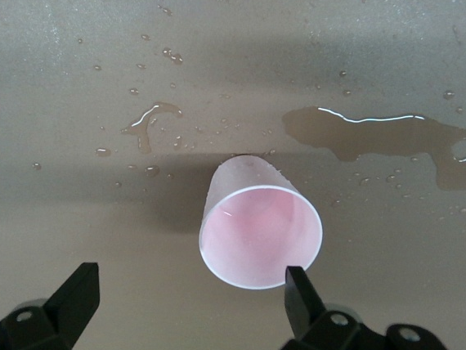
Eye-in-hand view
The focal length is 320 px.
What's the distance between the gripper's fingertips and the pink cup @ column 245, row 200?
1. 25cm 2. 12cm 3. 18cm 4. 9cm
2
